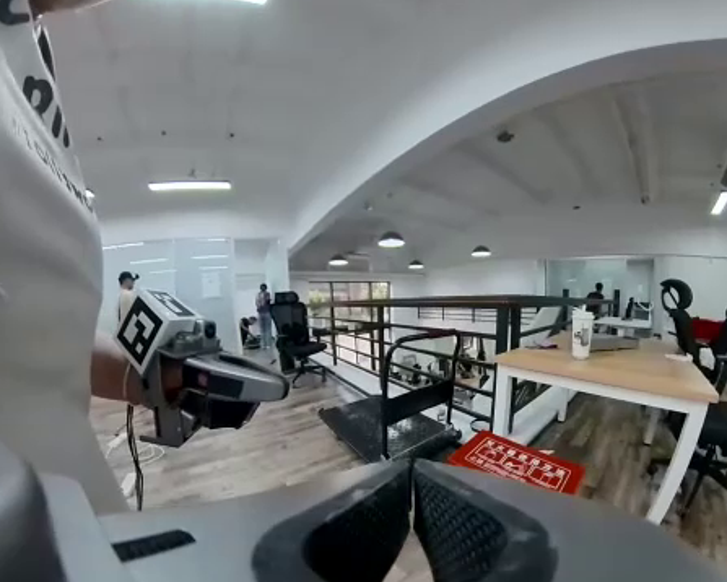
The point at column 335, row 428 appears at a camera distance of 146.0 centimetres.
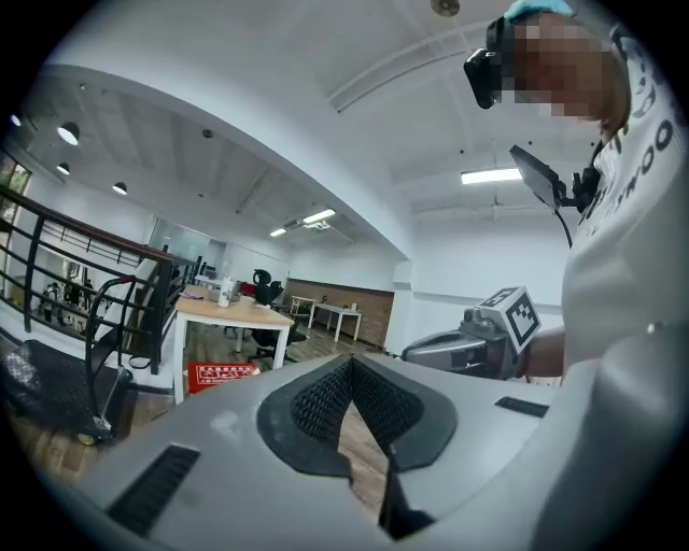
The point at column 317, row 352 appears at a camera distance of 269.7 centimetres.
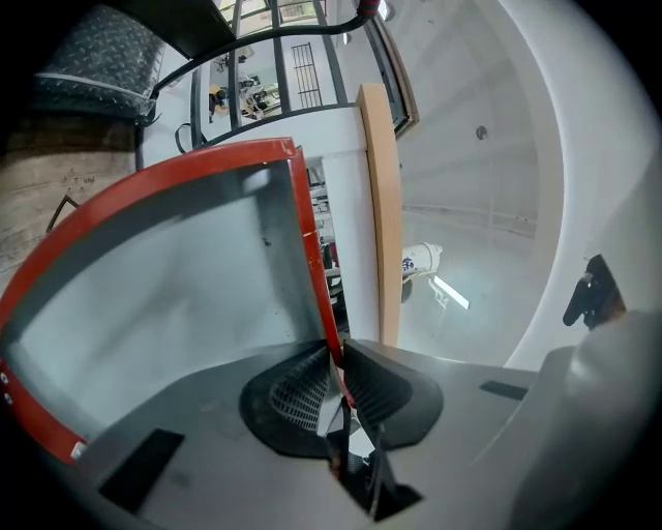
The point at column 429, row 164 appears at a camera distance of 347.4 centimetres.
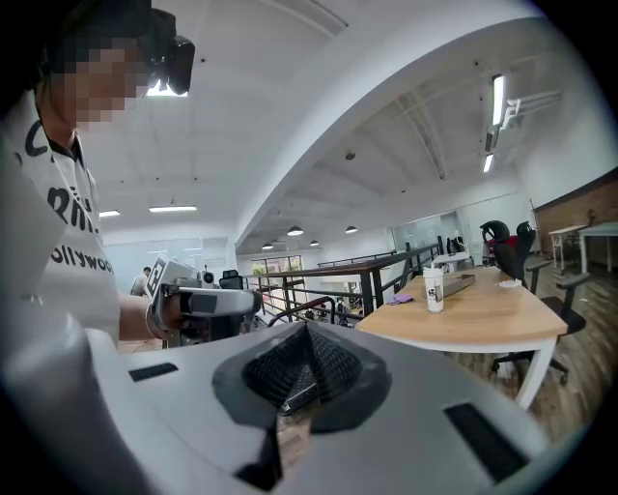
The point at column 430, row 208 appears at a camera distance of 468.2 centimetres.
